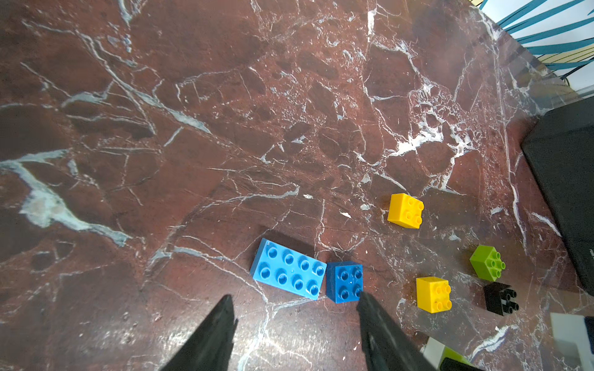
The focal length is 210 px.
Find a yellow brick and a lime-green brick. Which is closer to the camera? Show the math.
Yellow brick: at (434, 290), depth ≈ 24.2 cm
Lime-green brick: at (485, 259), depth ≈ 28.5 cm
Compare the depths: 24.2 < 28.5
Closer: yellow brick
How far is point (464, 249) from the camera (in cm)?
29.8
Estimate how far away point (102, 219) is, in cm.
15.6
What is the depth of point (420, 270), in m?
0.264
